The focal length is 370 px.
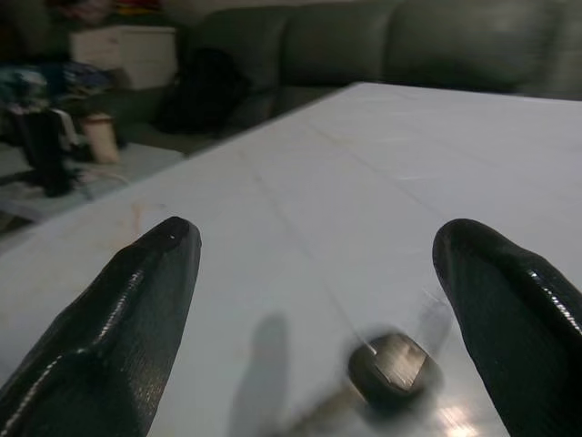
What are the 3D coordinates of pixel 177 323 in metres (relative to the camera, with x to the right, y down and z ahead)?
(-0.024, 0.024, 0.081)

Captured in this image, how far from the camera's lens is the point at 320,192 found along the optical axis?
0.334 m

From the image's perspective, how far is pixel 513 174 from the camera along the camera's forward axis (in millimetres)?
358

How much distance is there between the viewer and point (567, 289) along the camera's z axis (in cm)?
6.5

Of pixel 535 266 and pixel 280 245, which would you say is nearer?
pixel 535 266

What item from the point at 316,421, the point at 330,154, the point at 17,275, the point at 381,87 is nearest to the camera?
the point at 316,421

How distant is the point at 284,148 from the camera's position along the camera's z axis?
1.464 ft

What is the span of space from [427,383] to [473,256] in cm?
9.9

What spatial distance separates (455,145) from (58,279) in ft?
1.373

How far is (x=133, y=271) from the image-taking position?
0.069 m

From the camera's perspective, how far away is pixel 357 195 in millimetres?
326

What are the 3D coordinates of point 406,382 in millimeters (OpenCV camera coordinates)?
(50, 73, 158)

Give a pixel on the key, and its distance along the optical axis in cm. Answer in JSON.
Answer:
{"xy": [392, 364], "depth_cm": 16.5}

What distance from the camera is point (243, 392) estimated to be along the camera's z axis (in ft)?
0.519

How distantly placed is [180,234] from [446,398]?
0.426ft

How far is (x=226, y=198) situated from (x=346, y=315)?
0.560 ft

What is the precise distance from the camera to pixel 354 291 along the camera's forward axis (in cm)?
21.2

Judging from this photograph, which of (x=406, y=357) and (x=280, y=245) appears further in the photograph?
(x=280, y=245)
